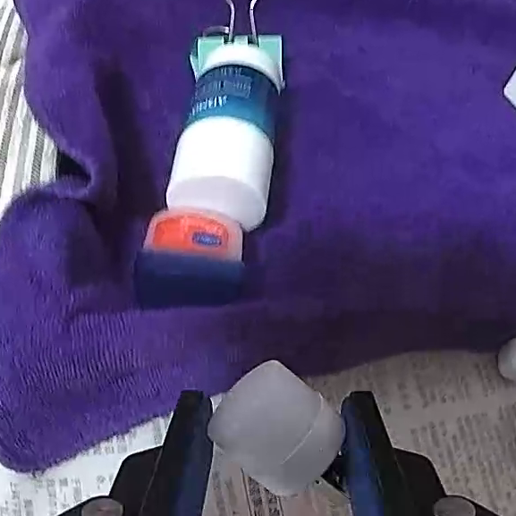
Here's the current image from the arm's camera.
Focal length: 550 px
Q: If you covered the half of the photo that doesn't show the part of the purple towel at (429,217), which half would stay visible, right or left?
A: Right
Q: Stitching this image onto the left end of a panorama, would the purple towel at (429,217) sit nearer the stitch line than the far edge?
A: Yes
